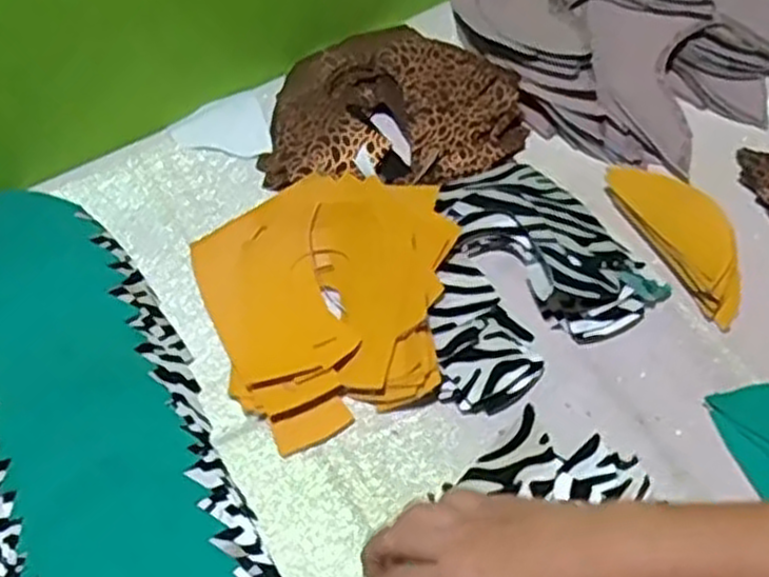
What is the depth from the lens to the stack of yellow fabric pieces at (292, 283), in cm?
56.1
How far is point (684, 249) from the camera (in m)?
0.575
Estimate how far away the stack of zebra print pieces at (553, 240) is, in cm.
57.8
